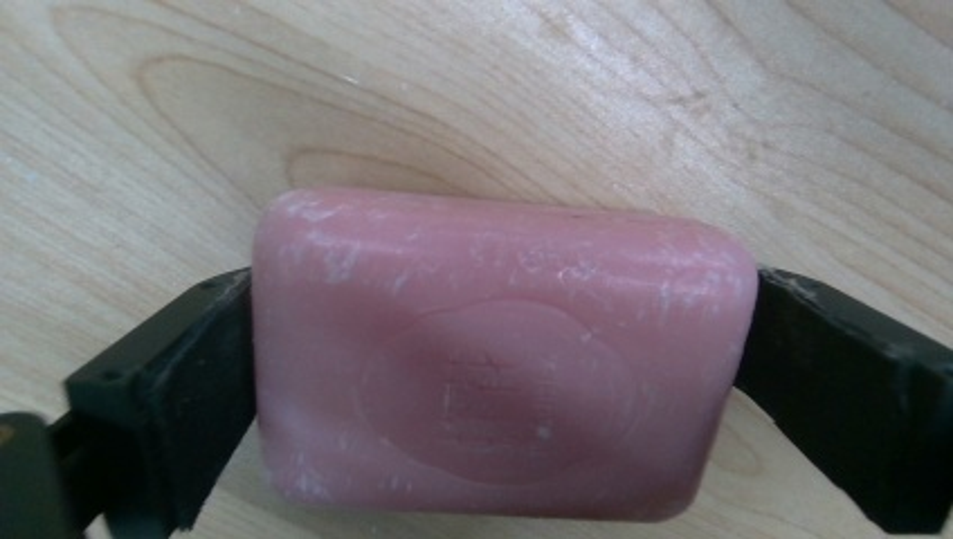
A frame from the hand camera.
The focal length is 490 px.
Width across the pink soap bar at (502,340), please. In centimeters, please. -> Maybe 4.7 cm.
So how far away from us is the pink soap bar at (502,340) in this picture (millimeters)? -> Looks like 66 mm.
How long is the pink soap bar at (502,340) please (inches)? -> Somewhere around 2.7 in.
